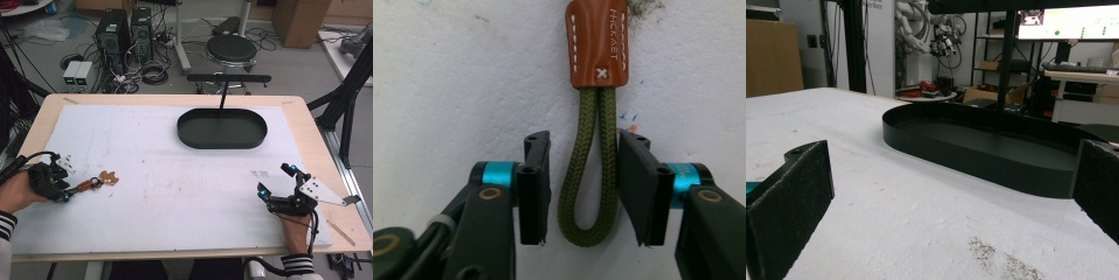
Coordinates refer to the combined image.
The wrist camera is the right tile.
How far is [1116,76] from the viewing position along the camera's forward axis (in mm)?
1188

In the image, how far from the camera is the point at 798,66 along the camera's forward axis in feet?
6.231

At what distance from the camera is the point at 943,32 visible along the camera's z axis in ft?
10.413

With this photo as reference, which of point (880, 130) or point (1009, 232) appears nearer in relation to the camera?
point (1009, 232)

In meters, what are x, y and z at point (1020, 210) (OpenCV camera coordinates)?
(0.075, 0.060, 0.218)

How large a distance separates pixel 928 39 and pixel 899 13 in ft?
1.831

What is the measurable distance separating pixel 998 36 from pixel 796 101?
9.522 feet

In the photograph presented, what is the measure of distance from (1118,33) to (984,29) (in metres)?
2.094

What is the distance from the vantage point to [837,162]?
28.9cm

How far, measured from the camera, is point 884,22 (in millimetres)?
2489

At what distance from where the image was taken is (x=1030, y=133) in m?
0.374

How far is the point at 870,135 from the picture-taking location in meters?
0.374

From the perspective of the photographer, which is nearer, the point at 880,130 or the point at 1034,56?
the point at 880,130

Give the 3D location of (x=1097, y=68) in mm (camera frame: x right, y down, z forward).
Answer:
(878, -383, 1370)

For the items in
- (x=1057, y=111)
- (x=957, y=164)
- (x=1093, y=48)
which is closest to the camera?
(x=957, y=164)

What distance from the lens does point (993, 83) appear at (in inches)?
128.84

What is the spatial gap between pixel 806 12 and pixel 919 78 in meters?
1.526

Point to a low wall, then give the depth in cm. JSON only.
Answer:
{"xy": [980, 158], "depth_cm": 25.8}
